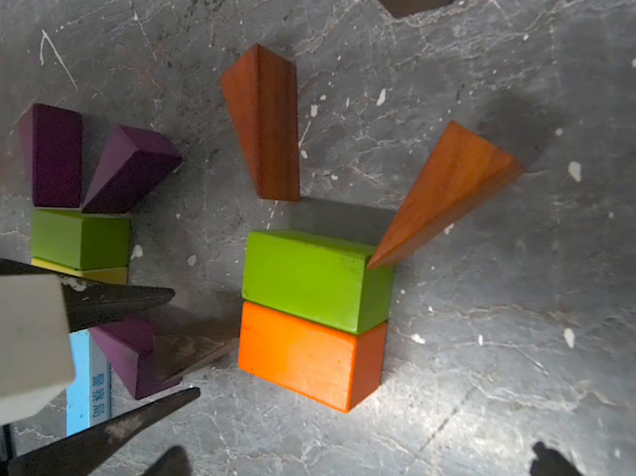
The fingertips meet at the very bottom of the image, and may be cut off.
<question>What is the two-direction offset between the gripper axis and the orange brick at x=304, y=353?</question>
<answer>2.8 centimeters to the left / 3.3 centimeters down</answer>
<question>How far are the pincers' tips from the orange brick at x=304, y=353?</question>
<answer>8.3 centimeters</answer>
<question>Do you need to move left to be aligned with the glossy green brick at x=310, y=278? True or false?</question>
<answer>true</answer>
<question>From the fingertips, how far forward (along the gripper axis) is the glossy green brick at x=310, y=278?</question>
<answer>8.3 centimeters</answer>
